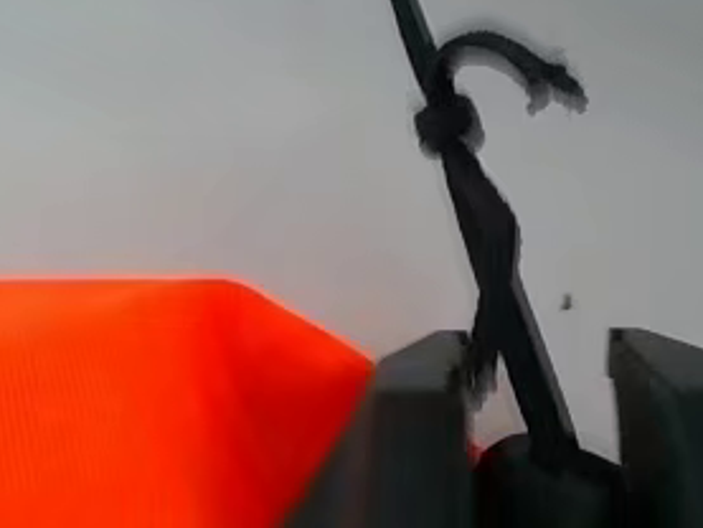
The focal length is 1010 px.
[request] need distance pixel <607, 506> to pixel <151, 448>
[cm]
[reply] Approx. 4.1 centimetres.
[request] How far away from the viewer does pixel <650, 366> sit, in cm?
[reply] Approx. 8.5 centimetres.
[request] From the camera, how far is pixel <425, 473>, in cm?
[reply] Approx. 7.1 centimetres.
[request] Depth of pixel <151, 514> from the viewer, in cm?
[reply] Approx. 8.7 centimetres.
